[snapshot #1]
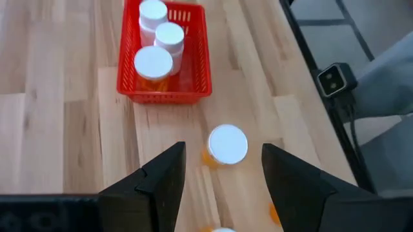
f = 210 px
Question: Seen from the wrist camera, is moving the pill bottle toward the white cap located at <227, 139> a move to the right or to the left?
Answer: Right

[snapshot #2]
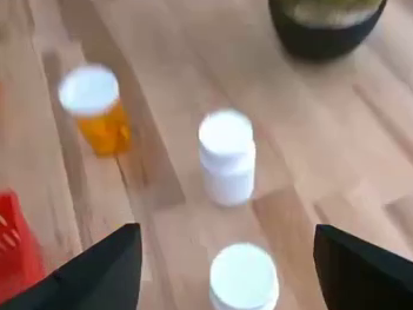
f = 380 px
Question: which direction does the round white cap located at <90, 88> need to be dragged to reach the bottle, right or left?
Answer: Right

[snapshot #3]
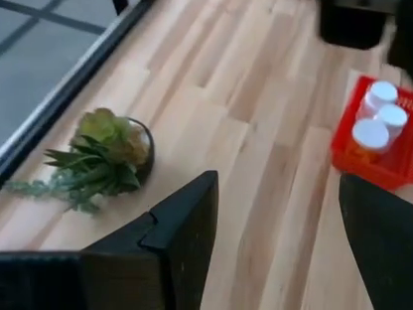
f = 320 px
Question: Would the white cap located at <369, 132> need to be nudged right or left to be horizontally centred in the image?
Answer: Left

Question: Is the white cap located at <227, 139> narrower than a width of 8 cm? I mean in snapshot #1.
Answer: Yes

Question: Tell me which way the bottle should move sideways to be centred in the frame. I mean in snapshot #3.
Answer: Left

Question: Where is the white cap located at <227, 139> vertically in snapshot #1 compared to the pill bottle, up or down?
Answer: Down

